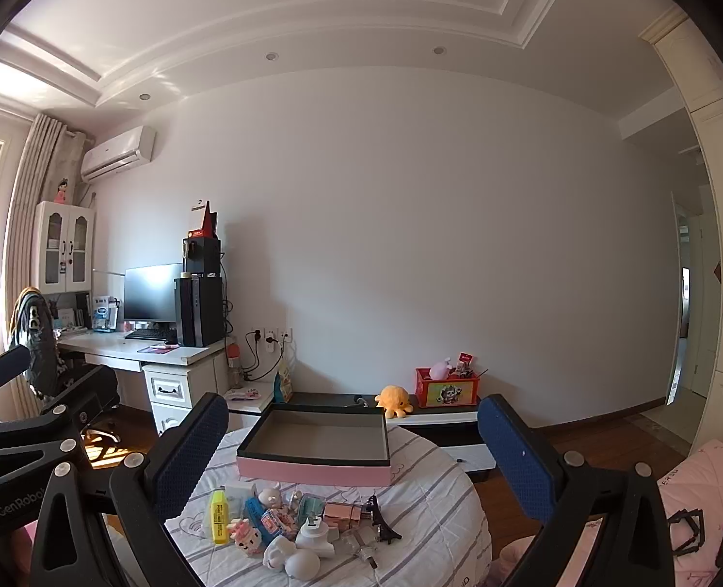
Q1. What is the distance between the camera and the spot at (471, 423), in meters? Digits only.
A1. 1.331

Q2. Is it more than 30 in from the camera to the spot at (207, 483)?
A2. nope

